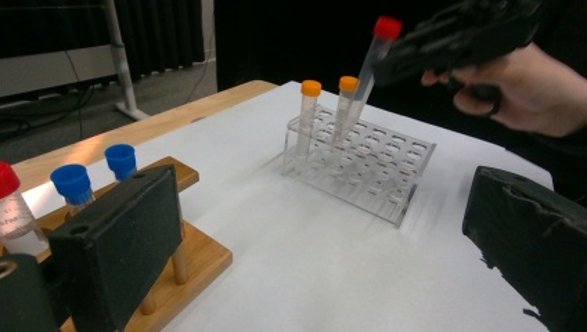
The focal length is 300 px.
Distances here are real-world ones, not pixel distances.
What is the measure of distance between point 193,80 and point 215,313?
2.310m

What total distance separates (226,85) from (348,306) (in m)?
1.520

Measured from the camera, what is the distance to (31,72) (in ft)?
4.325

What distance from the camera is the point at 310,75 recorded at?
1.275 metres

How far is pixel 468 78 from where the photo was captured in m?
0.262

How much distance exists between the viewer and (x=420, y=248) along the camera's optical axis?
1.001 feet

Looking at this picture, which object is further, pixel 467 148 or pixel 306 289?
pixel 467 148

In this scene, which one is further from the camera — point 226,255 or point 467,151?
point 467,151

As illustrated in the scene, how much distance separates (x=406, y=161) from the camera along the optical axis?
1.021 feet

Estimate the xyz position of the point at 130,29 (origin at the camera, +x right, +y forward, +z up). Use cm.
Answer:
(-108.2, 198.3, 91.2)

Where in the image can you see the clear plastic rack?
[360,166]

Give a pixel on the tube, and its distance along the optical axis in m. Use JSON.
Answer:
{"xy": [374, 62], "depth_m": 0.273}

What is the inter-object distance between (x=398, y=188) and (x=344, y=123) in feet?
0.314

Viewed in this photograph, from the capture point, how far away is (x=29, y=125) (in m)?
1.539

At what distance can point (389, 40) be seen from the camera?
262 mm

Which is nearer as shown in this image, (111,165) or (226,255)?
(111,165)

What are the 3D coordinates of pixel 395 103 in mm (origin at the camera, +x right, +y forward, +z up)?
(344, 1015, 216)

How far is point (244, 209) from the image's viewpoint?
0.326 metres

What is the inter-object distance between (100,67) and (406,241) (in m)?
1.752
